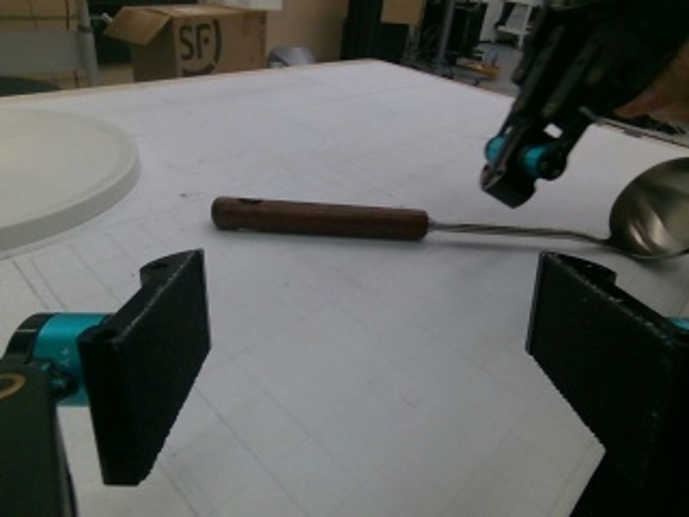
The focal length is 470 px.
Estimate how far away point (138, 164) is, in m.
0.330
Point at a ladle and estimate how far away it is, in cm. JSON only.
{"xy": [672, 210], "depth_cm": 29.7}
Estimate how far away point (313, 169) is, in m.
0.364
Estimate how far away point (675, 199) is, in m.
0.297
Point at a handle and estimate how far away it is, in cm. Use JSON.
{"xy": [272, 216], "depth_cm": 27.2}
